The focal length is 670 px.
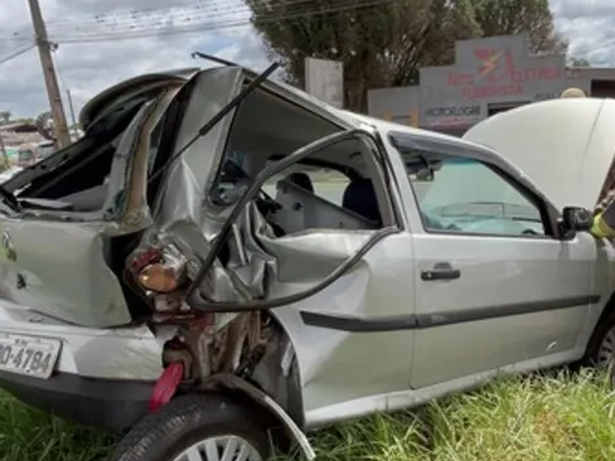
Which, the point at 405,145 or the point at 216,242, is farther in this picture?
the point at 405,145

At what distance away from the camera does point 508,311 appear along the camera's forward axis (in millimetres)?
3033

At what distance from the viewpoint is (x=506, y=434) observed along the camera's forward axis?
8.54 ft

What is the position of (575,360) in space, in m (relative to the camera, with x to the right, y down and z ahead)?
(1.46, 0.71, 3.53)

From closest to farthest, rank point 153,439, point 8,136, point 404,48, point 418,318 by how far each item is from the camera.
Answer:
point 153,439 → point 418,318 → point 404,48 → point 8,136

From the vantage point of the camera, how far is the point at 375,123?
2.92m

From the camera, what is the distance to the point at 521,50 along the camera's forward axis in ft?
72.2

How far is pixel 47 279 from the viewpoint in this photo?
2.35 m

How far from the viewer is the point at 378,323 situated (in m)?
2.52

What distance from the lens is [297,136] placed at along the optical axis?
10.5 feet

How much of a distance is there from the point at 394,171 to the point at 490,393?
1.11 metres

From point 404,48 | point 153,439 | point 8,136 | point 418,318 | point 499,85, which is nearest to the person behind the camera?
point 153,439

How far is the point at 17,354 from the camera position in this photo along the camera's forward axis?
2.30m

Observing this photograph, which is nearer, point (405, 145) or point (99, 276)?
point (99, 276)

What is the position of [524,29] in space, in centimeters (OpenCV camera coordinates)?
(1173, -1082, 3583)

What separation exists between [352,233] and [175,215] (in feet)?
2.31

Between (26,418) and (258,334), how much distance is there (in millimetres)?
1263

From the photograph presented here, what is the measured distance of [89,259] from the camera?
2.17m

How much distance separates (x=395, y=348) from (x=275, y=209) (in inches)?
39.6

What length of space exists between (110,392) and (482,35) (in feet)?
112

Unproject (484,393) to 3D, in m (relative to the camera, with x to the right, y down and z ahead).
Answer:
(0.80, 0.74, 2.95)

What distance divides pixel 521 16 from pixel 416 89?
15173 millimetres
